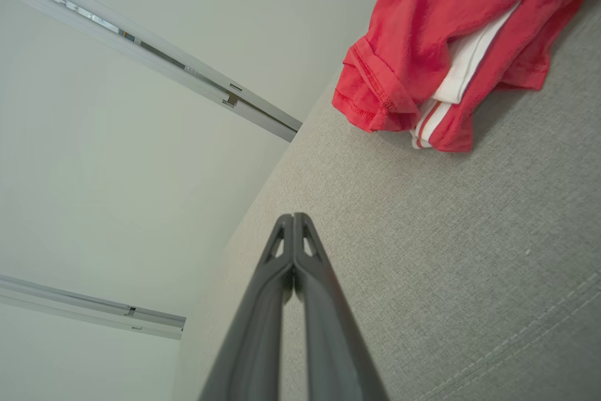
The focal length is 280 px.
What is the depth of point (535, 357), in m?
0.15
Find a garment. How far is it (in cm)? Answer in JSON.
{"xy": [429, 62], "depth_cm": 19.5}
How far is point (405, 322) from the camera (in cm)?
20.6
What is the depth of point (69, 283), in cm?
109.4
